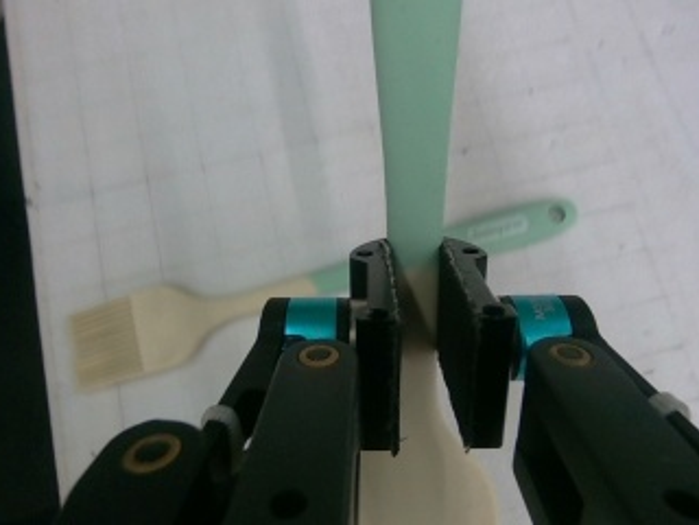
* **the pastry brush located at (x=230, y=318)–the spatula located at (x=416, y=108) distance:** 128 millimeters
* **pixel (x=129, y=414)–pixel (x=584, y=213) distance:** 194 millimeters
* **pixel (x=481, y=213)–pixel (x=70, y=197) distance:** 169 millimeters
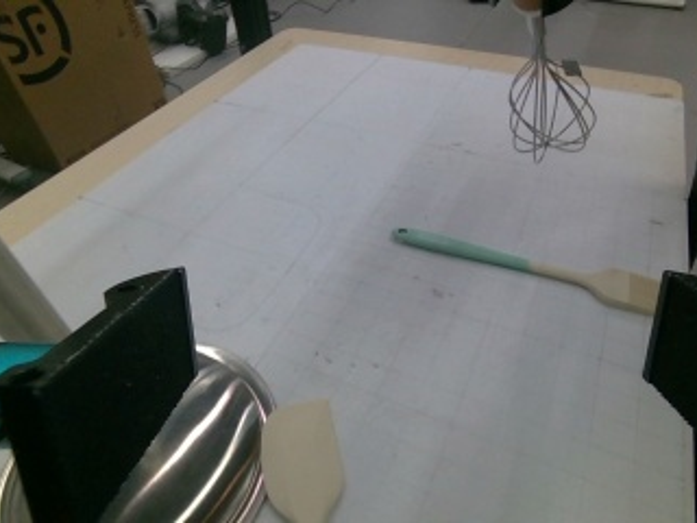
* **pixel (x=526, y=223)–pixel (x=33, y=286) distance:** 333 millimeters
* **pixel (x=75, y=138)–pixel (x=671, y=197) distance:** 1732 millimeters
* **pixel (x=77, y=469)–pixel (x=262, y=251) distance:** 318 millimeters
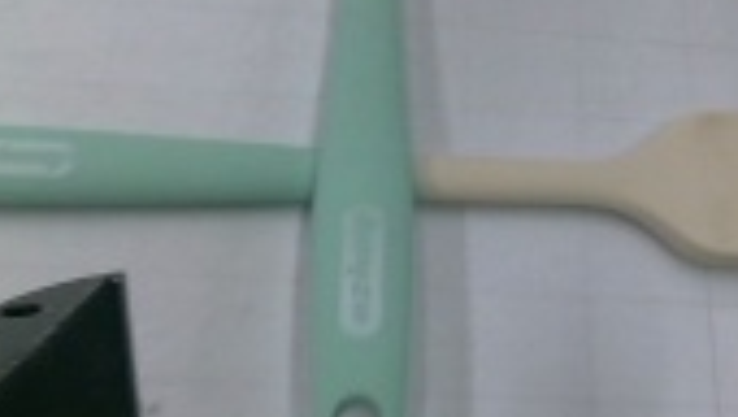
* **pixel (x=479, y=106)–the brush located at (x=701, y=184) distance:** 47 millimeters
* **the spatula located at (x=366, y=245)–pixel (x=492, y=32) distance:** 61 millimeters
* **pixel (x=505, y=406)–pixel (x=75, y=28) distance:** 114 millimeters
